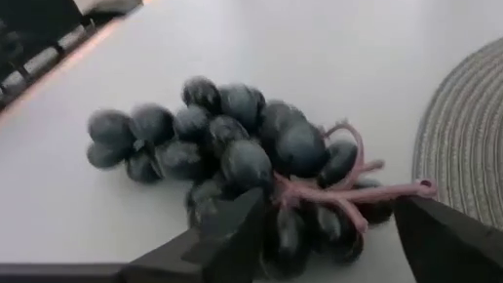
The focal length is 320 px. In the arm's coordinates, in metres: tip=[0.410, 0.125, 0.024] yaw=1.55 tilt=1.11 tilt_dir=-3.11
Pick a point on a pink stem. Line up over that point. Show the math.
Pink stem: at (360, 194)
Where the gripper would land: (328, 197)
Offset right in the image ≈ 0.011 m
Offset up in the image ≈ -0.001 m
Image right, in the arm's axes = (cos(yaw), sin(yaw)) = (cos(1.55), sin(1.55)) = (0.021, 1.000)
Image up, in the arm's axes = (-sin(yaw), cos(yaw)) = (-1.000, 0.021)
Move = offset right × image right + offset up × image up = 0.011 × (0.021, 1.000) + (-0.001) × (-1.000, 0.021) = (0.001, 0.011) m
New position = tip + move = (0.410, 0.125) + (0.001, 0.011) = (0.411, 0.136) m
Length of the move = √(0.001² + 0.011²) = 0.011 m
Lined up to begin with (within 0.02 m)? 0.011 < 0.02, so yes
